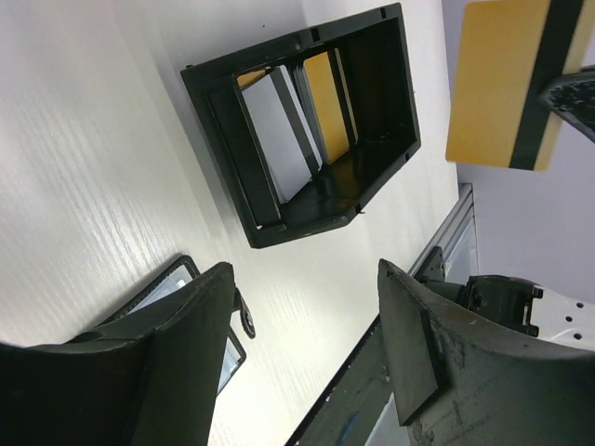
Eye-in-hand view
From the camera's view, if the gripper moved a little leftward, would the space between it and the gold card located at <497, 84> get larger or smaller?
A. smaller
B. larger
B
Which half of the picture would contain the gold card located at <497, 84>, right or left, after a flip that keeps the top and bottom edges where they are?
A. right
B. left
B
